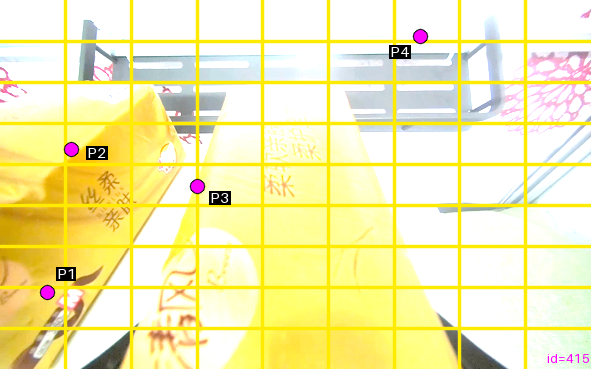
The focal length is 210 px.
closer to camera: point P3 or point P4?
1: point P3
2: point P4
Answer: 1
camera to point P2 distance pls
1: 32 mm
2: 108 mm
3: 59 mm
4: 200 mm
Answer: 2
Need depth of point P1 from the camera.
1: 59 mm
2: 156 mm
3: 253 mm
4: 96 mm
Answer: 4
